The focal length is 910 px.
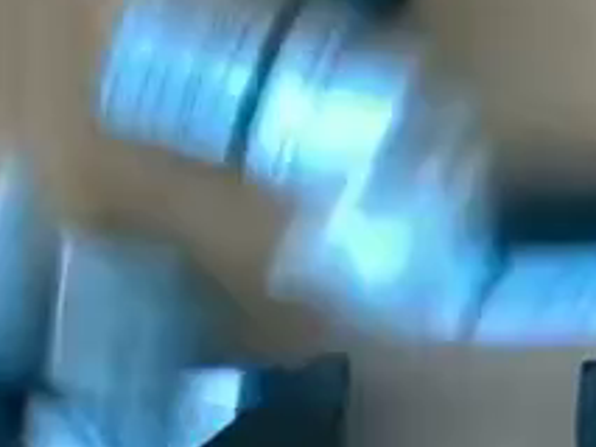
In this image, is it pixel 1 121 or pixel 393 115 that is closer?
pixel 393 115

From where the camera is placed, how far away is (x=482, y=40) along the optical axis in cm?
13.2

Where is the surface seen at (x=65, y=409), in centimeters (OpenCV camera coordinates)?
(-2.9, 2.4, 11.9)

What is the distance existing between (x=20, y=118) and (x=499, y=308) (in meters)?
0.08

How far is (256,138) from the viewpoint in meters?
0.12

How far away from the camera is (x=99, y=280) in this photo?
12.4cm

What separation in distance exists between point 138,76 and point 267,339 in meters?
0.04

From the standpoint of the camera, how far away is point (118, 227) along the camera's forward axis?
13.9 centimetres

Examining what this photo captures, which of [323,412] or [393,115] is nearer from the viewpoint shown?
[323,412]

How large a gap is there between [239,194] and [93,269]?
2.4cm

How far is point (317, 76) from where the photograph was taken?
0.12m

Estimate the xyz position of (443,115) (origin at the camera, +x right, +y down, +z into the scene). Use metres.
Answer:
(0.021, -0.016, 0.131)

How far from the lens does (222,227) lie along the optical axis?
135 millimetres

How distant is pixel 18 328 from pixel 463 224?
0.06 m

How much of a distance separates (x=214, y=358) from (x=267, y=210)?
23mm

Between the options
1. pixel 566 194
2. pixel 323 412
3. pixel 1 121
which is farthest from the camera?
pixel 1 121

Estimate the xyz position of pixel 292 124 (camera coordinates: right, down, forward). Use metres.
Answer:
(0.000, -0.013, 0.119)

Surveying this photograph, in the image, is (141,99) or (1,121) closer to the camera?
(141,99)

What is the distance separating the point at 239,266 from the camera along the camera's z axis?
134 mm

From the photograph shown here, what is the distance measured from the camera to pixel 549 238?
108 millimetres

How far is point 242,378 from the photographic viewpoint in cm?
12.0

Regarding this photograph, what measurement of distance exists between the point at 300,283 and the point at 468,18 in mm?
46

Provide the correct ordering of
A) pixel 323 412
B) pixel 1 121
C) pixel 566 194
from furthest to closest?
pixel 1 121 > pixel 566 194 > pixel 323 412
